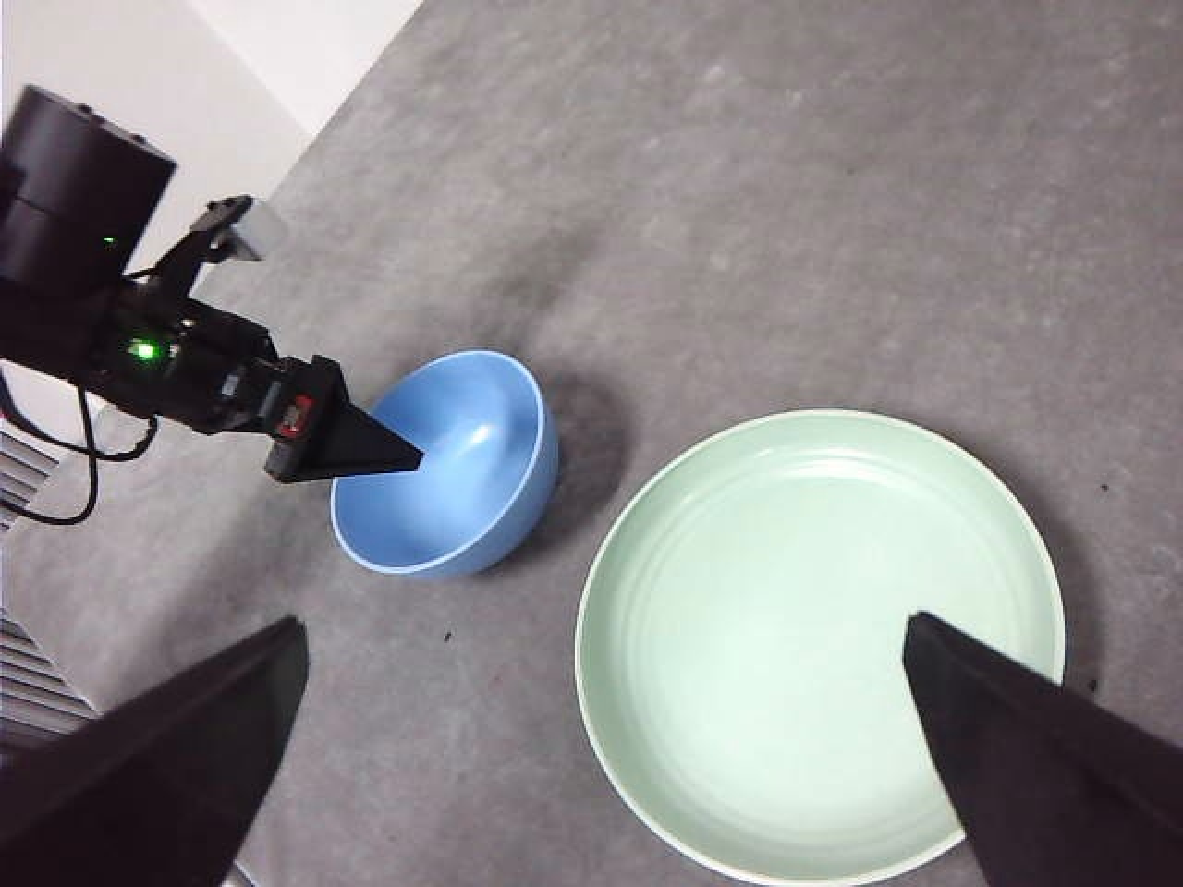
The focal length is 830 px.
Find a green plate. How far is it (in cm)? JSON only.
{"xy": [753, 590], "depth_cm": 37.8}
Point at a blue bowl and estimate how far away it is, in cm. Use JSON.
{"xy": [446, 518], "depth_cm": 48.4}
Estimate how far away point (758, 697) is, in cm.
35.4
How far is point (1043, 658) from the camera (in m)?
0.300
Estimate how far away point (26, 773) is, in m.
0.080
